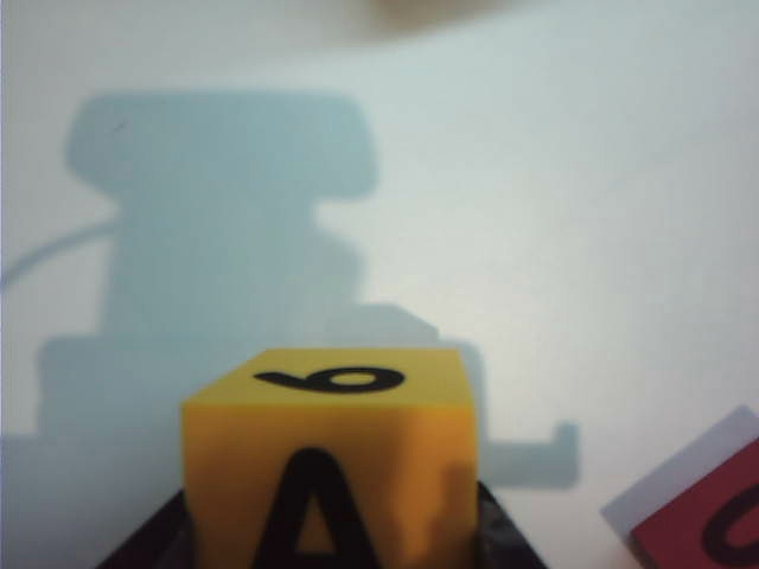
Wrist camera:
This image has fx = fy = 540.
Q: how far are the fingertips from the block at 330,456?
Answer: about 1.3 cm
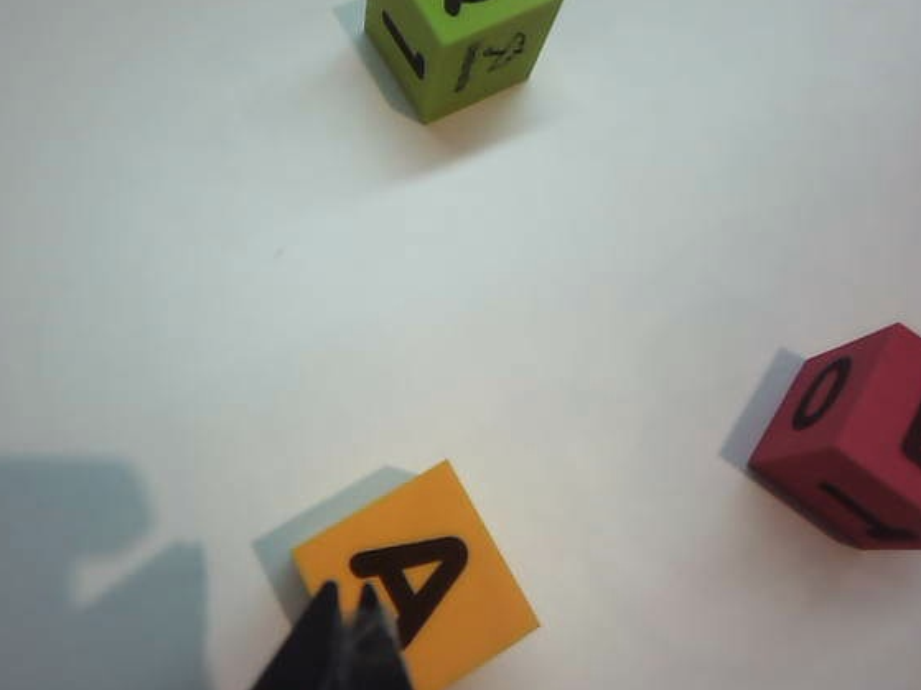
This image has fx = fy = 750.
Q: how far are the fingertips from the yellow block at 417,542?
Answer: about 10.9 cm
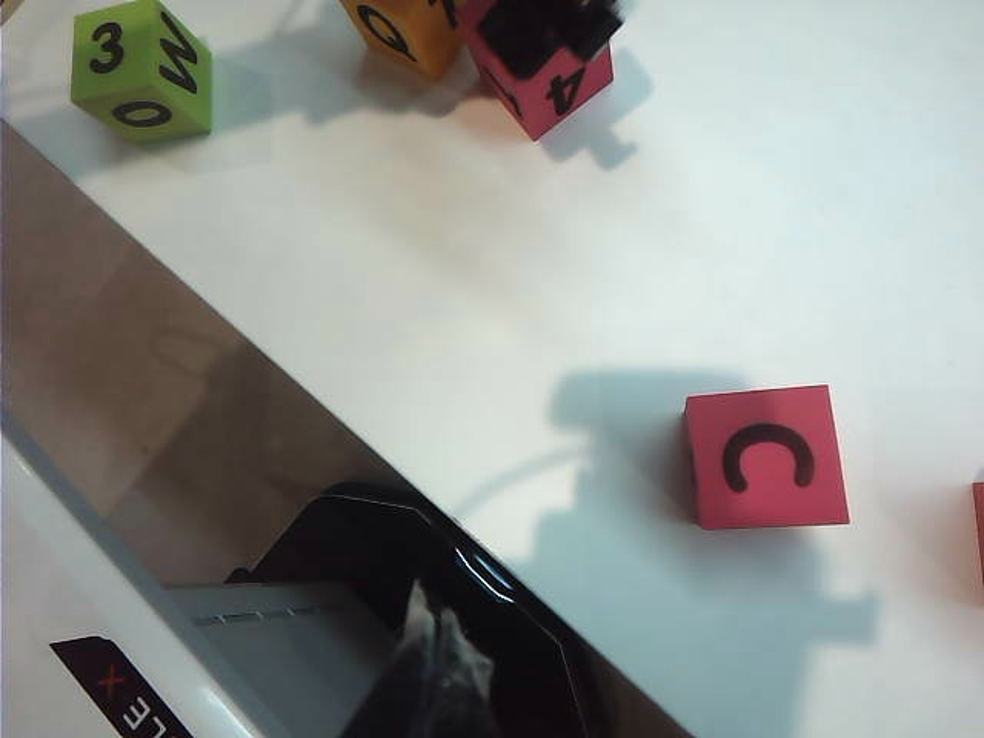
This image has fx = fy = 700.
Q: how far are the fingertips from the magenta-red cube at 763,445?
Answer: about 19.7 cm
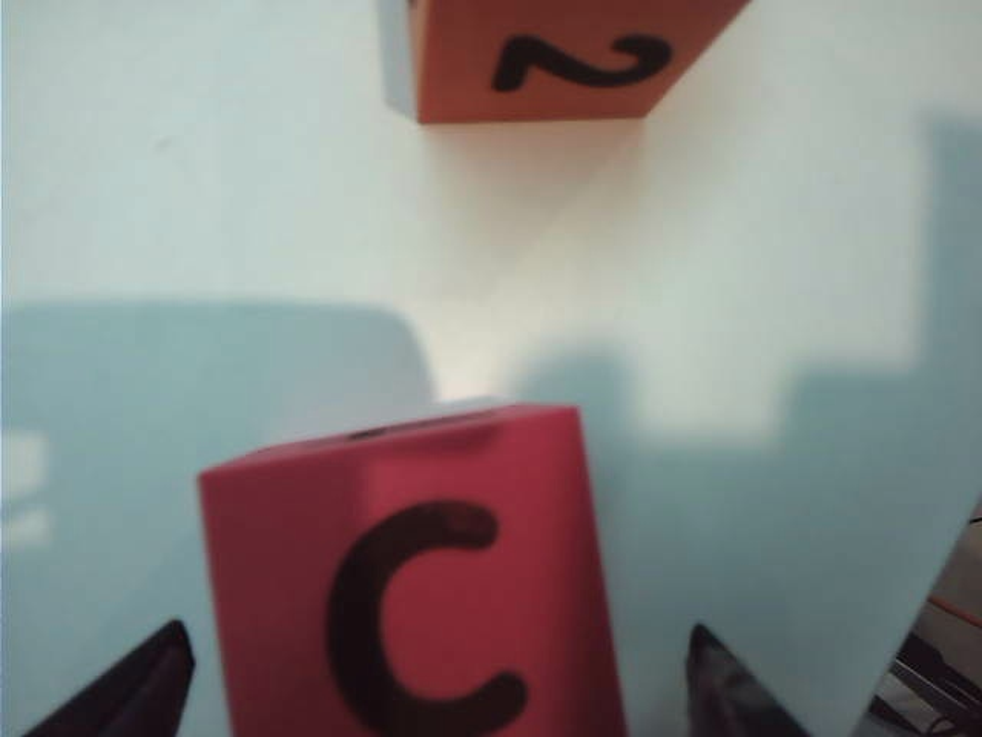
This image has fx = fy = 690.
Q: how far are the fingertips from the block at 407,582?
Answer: about 1.1 cm
